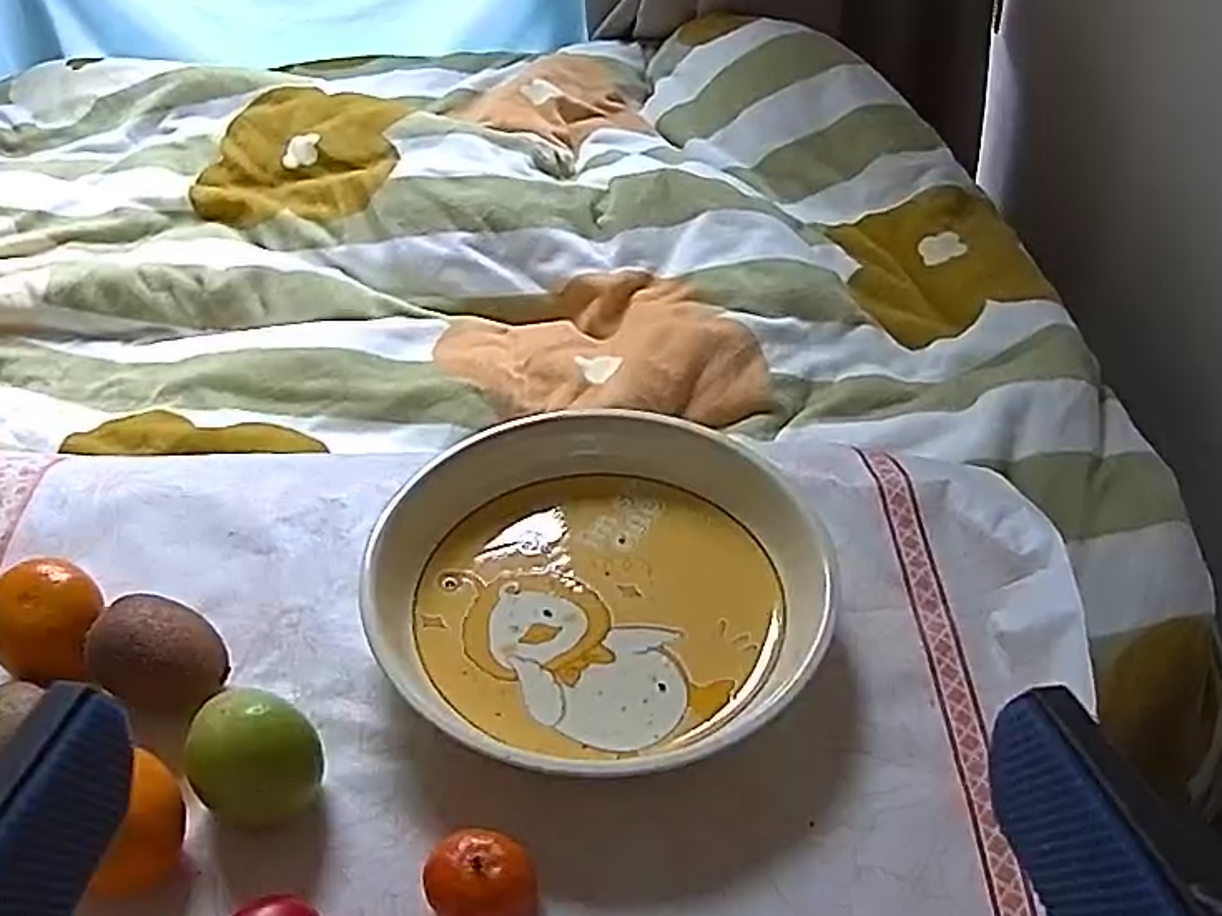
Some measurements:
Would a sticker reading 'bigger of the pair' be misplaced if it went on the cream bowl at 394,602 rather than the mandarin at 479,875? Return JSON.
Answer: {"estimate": "no"}
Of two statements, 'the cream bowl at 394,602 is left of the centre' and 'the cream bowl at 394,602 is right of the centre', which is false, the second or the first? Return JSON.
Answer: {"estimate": "the second"}
